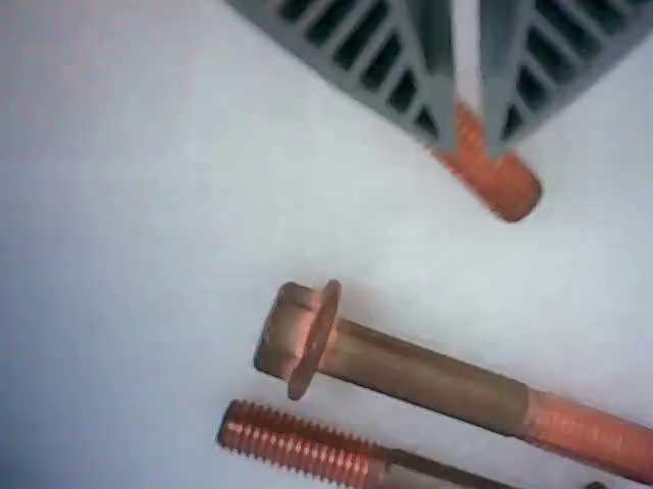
measured depth of pixel x=169, y=466 ... 15.5 centimeters
measured depth of pixel x=153, y=104 ... 19.8 centimeters
depth at pixel x=41, y=29 ... 20.7 centimeters
